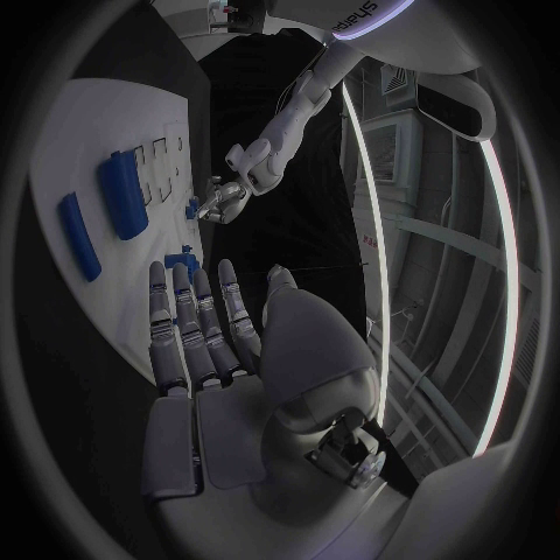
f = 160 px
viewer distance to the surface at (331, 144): 1085 mm.
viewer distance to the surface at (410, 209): 1691 mm.
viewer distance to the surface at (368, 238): 2350 mm.
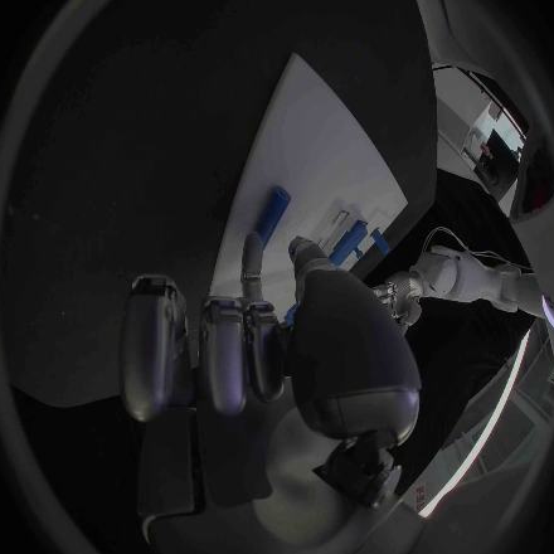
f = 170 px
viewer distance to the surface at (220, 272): 166 mm.
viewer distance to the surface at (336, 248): 234 mm.
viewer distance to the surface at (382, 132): 132 mm.
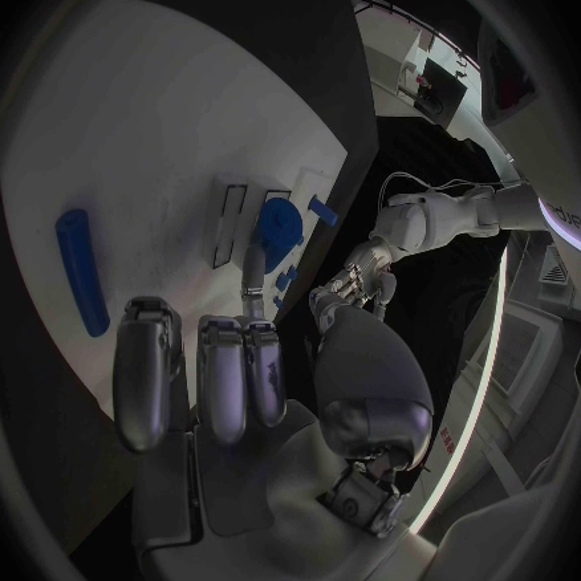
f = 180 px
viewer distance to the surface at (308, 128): 151 mm.
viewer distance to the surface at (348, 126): 228 mm.
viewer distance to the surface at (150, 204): 69 mm.
